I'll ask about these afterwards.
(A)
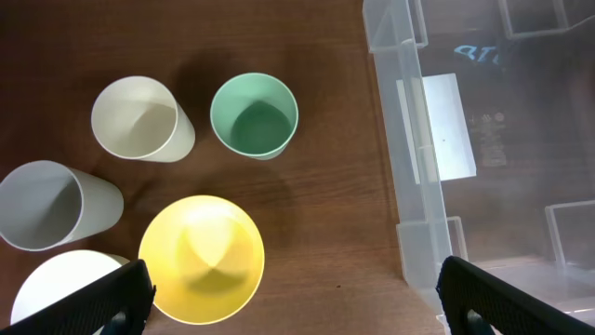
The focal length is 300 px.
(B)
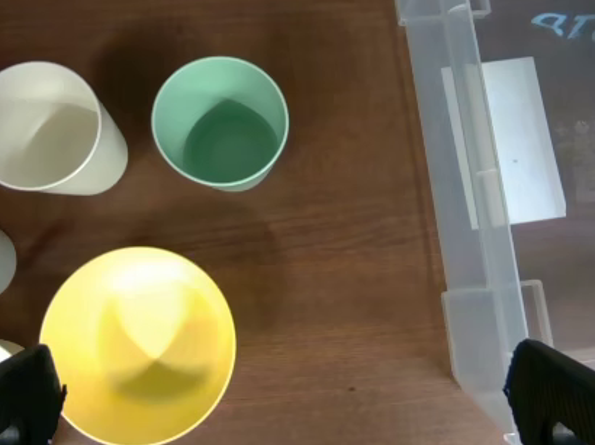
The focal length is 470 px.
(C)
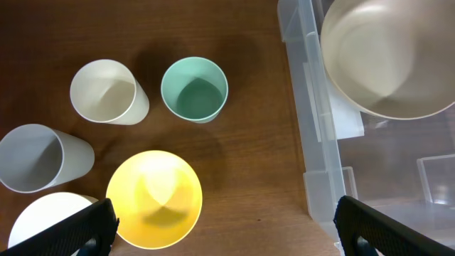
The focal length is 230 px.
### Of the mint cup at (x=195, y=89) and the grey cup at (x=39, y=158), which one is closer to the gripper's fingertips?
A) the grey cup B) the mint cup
B

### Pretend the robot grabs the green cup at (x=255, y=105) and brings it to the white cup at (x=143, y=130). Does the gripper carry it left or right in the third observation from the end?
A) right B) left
B

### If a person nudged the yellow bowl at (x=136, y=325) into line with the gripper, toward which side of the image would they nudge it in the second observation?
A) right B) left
A

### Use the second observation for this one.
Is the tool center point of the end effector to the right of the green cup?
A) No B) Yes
B

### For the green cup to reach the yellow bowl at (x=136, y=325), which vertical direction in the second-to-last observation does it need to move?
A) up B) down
B

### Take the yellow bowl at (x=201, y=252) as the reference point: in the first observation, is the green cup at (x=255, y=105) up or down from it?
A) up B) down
A

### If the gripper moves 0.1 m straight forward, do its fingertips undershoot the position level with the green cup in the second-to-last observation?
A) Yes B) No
A

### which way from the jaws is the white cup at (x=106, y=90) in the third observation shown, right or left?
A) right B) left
B

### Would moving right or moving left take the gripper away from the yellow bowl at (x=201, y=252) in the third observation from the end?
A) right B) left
A

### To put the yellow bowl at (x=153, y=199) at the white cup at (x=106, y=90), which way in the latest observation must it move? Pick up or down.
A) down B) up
B

